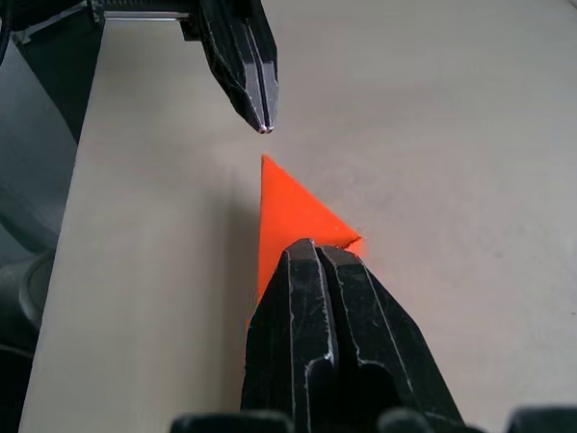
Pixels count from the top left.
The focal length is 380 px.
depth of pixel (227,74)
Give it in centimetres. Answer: 16.7 centimeters
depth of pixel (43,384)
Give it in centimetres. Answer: 16.7 centimeters
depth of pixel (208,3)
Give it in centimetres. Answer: 17.0 centimeters
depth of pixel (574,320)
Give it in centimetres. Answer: 16.7 centimeters
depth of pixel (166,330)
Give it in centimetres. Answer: 17.8 centimeters
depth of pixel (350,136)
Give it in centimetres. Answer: 23.7 centimeters
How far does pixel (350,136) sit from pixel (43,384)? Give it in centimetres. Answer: 20.5 centimeters
